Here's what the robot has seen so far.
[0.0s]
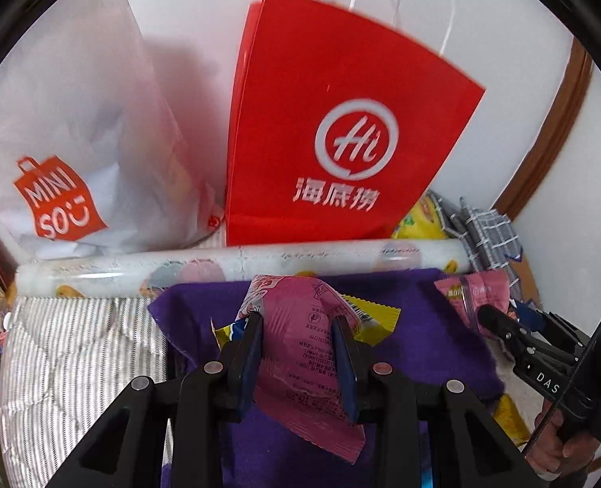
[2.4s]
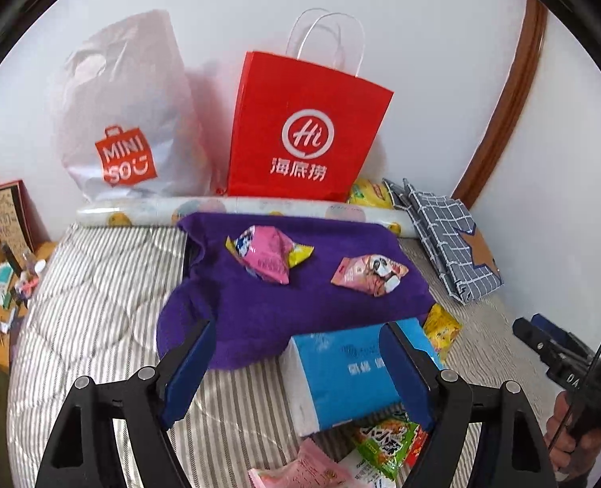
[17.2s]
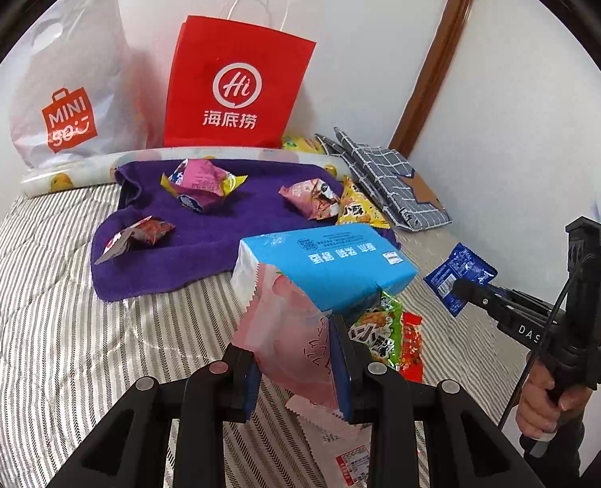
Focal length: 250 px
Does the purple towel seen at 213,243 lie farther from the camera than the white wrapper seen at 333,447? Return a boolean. true
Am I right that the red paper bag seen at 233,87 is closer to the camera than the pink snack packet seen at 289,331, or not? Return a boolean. false
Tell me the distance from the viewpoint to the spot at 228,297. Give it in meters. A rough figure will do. about 0.21 m
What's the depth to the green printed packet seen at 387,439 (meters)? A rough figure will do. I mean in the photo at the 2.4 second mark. about 0.15 m
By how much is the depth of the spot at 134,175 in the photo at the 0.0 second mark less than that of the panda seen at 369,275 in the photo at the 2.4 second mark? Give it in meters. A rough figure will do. 0.17 m
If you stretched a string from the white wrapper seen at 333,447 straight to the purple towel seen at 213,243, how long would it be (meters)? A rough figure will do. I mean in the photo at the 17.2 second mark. about 0.18 m
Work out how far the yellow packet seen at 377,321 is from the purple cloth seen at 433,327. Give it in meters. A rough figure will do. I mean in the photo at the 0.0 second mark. about 0.20 m
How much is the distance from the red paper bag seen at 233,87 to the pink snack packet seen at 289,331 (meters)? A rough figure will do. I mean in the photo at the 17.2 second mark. about 0.40 m
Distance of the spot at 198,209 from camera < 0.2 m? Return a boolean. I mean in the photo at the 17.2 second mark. false
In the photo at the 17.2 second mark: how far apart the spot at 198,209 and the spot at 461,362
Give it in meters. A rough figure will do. about 0.36 m
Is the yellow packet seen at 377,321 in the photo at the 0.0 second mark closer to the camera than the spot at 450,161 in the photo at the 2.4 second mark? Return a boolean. true
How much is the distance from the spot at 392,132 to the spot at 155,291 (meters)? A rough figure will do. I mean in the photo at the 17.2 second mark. about 0.81 m
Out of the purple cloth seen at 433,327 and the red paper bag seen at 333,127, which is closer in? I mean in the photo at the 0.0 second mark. the red paper bag
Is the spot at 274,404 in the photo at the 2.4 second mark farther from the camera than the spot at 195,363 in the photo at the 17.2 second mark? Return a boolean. true
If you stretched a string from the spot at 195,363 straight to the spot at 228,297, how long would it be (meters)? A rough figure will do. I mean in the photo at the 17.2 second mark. about 0.07 m
